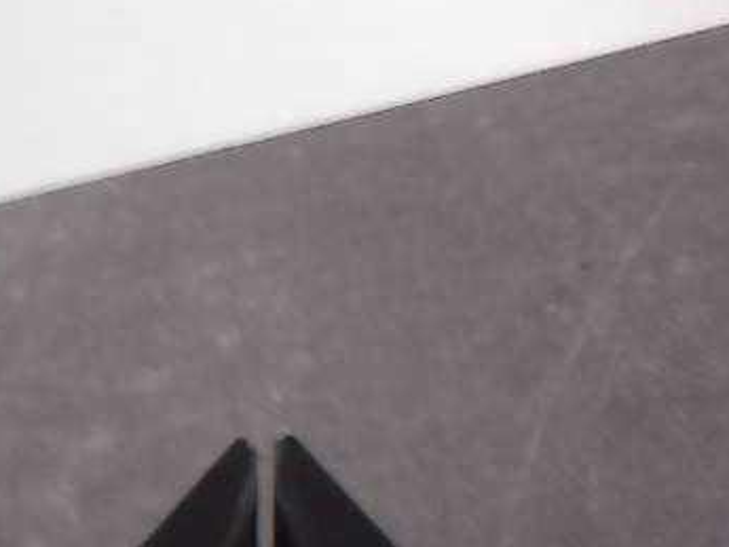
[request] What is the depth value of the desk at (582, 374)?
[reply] 42.8 cm.
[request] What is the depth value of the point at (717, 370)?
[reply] 41.5 cm.
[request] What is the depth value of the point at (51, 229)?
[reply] 66.9 cm.
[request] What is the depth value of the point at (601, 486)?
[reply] 37.0 cm.
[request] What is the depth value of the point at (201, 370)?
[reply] 47.9 cm.
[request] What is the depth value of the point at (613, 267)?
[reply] 49.6 cm.
